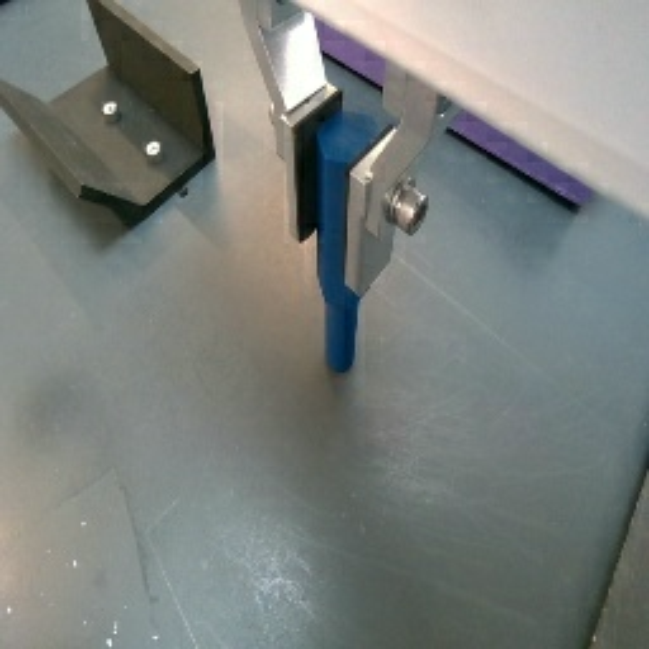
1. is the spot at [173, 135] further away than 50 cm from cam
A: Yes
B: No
B
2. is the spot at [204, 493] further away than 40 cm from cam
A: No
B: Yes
A
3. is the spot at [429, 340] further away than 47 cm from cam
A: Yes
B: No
B
